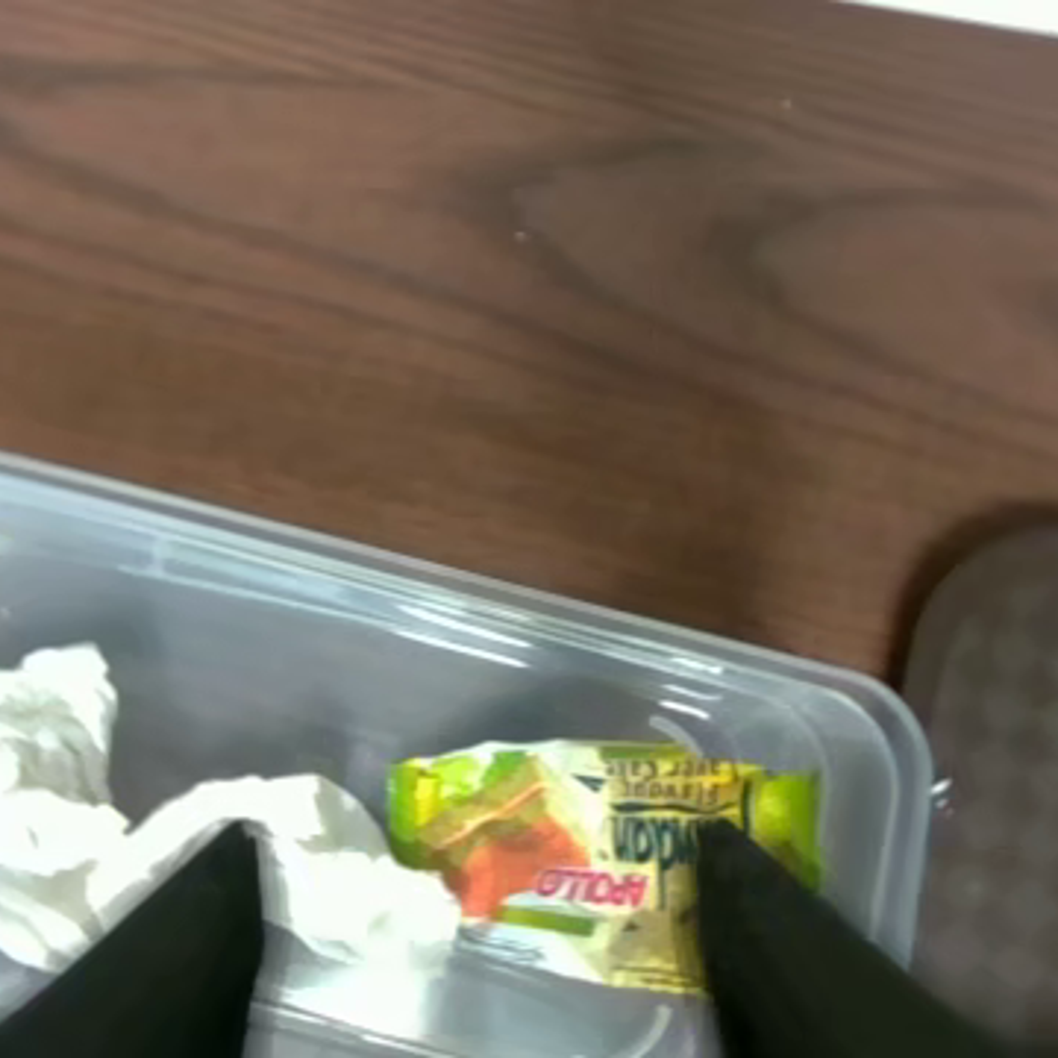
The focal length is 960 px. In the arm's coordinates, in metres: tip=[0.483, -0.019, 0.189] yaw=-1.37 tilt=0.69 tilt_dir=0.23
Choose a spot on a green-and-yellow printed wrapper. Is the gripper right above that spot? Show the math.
Green-and-yellow printed wrapper: pixel (586, 841)
Where the gripper would land: (476, 799)
Offset right in the image: about 0.027 m
Offset up in the image: about -0.009 m
Image right, in the arm's axes = (cos(yaw), sin(yaw)) = (cos(-1.37), sin(-1.37)) = (0.199, -0.980)
Image up, in the arm's axes = (-sin(yaw), cos(yaw)) = (0.980, 0.199)
Move = offset right * image right + offset up * image up = 0.027 * (0.199, -0.980) + (-0.009) * (0.980, 0.199) = (-0.003, -0.028) m
Goal = tip + move = (0.483, -0.019) + (-0.003, -0.028) = (0.480, -0.047) m
Distance to move = sqrt((-0.003)^2 + (-0.028)^2) = 0.028 m
Lined up (within 0.02 m)? 0.028 >= 0.02, so no
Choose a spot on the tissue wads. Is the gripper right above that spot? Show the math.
Tissue wads: pixel (4, 794)
Where the gripper would land: (476, 799)
Offset right in the image: about -0.121 m
Offset up in the image: about 0.000 m
Image right, in the arm's axes = (cos(yaw), sin(yaw)) = (cos(-1.37), sin(-1.37)) = (0.199, -0.980)
Image up, in the arm's axes = (-sin(yaw), cos(yaw)) = (0.980, 0.199)
Move = offset right * image right + offset up * image up = -0.121 * (0.199, -0.980) + 0.000 * (0.980, 0.199) = (-0.024, 0.119) m
Goal = tip + move = (0.483, -0.019) + (-0.024, 0.119) = (0.459, 0.100) m
Distance to move = sqrt((-0.024)^2 + 0.119^2) = 0.121 m
Lined up (within 0.02 m)? 0.121 >= 0.02, so no
